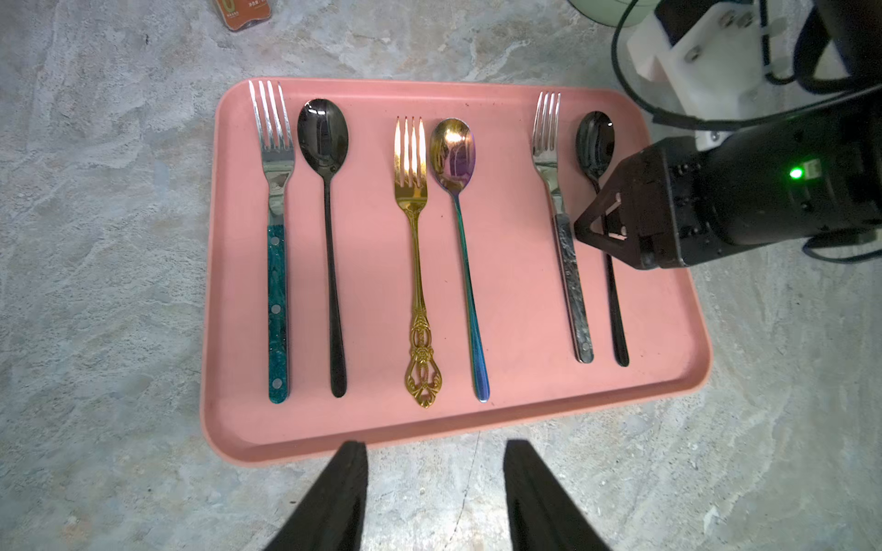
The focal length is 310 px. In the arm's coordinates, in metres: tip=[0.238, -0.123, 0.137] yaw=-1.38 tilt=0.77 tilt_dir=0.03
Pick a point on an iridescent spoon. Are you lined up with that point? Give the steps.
Iridescent spoon: pixel (465, 267)
Spot straight below the gripper: (410, 408)
Gap right in the picture ≈ 0.041 m
Gap up in the picture ≈ 0.098 m
Picture right, in the arm's axes = (cos(yaw), sin(yaw)) = (cos(-1.38), sin(-1.38)) = (0.190, -0.982)
Picture up, in the arm's axes = (-sin(yaw), cos(yaw)) = (0.982, 0.190)
Move = gap right * picture right + gap up * picture up = 0.041 * (0.190, -0.982) + 0.098 * (0.982, 0.190) = (0.104, -0.022) m
Target = tip + move = (0.238, -0.123) + (0.104, -0.022) = (0.342, -0.145) m
Distance to move = sqrt(0.104^2 + (-0.022)^2) = 0.106 m
Lined up (within 0.02 m)? 0.106 >= 0.02, so no
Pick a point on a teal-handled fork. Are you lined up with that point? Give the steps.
Teal-handled fork: pixel (277, 286)
Spot straight below the gripper: (410, 408)
Gap right in the picture ≈ -0.095 m
Gap up in the picture ≈ 0.077 m
Picture right, in the arm's axes = (cos(yaw), sin(yaw)) = (cos(-1.38), sin(-1.38)) = (0.190, -0.982)
Picture up, in the arm's axes = (-sin(yaw), cos(yaw)) = (0.982, 0.190)
Move = gap right * picture right + gap up * picture up = -0.095 * (0.190, -0.982) + 0.077 * (0.982, 0.190) = (0.058, 0.108) m
Target = tip + move = (0.238, -0.123) + (0.058, 0.108) = (0.296, -0.015) m
Distance to move = sqrt(0.058^2 + 0.108^2) = 0.123 m
Lined up (within 0.02 m)? 0.123 >= 0.02, so no
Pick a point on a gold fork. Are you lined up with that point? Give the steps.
Gold fork: pixel (416, 267)
Spot straight below the gripper: (410, 408)
Gap right in the picture ≈ 0.002 m
Gap up in the picture ≈ 0.096 m
Picture right, in the arm's axes = (cos(yaw), sin(yaw)) = (cos(-1.38), sin(-1.38)) = (0.190, -0.982)
Picture up, in the arm's axes = (-sin(yaw), cos(yaw)) = (0.982, 0.190)
Move = gap right * picture right + gap up * picture up = 0.002 * (0.190, -0.982) + 0.096 * (0.982, 0.190) = (0.095, 0.016) m
Target = tip + move = (0.238, -0.123) + (0.095, 0.016) = (0.333, -0.107) m
Distance to move = sqrt(0.095^2 + 0.016^2) = 0.096 m
Lined up (within 0.02 m)? 0.096 >= 0.02, so no
